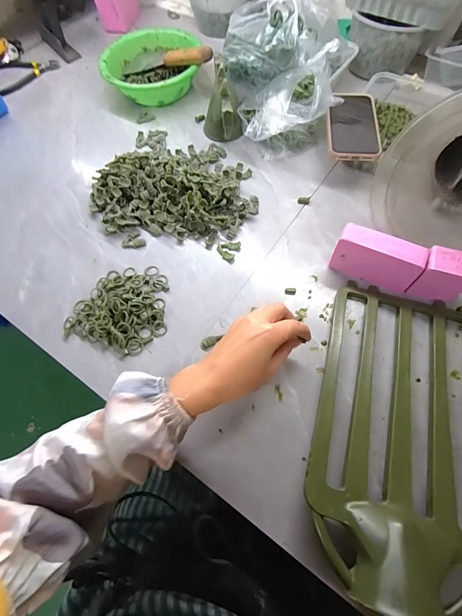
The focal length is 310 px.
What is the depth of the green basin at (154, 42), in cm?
63.0
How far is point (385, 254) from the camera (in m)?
0.405
